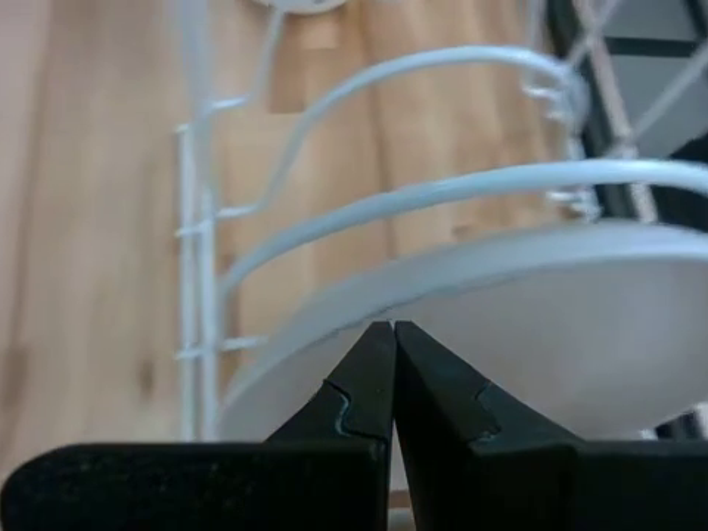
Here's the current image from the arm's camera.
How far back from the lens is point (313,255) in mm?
around 286 mm
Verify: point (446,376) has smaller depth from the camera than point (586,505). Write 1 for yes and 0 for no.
0
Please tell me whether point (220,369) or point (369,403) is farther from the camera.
point (220,369)
